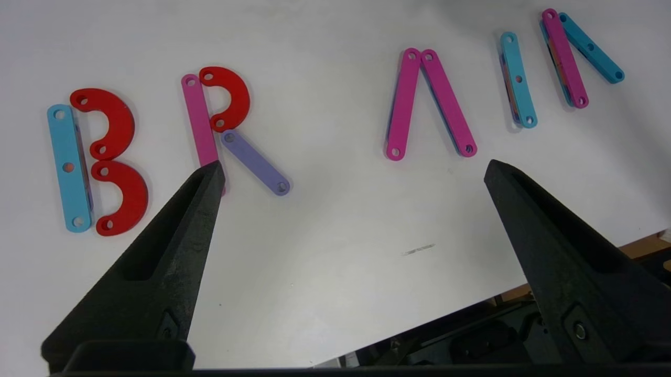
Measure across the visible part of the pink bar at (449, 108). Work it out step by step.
Real size ≈ 13.2 cm
Edge pixels: (425, 50), (470, 156)
Size in the image = sqrt((470 - 425)^2 + (156 - 50)^2) = 115 px
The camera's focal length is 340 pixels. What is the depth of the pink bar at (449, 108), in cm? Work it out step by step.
Depth = focal length * real size / size in the image = 340 * 13.2 / 115 = 39.0 cm
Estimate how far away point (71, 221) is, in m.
0.301
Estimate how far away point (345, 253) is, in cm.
34.6
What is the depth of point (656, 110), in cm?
43.4
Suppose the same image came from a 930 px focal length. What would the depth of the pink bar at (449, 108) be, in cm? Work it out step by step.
Depth = focal length * real size / size in the image = 930 * 13.2 / 115 = 106.7 cm
